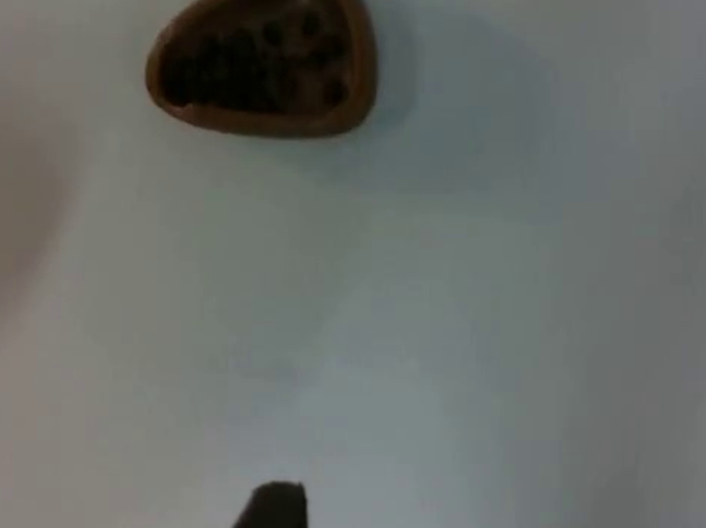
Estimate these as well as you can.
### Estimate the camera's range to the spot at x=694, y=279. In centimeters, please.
That's 36.3 cm.

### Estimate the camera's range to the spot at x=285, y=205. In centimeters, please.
That's 37.5 cm.

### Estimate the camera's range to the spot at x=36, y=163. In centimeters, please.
That's 38.2 cm.

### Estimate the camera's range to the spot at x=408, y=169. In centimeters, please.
That's 37.3 cm.

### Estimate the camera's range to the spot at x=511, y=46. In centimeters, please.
That's 37.3 cm.

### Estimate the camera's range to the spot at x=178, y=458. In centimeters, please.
That's 37.3 cm.

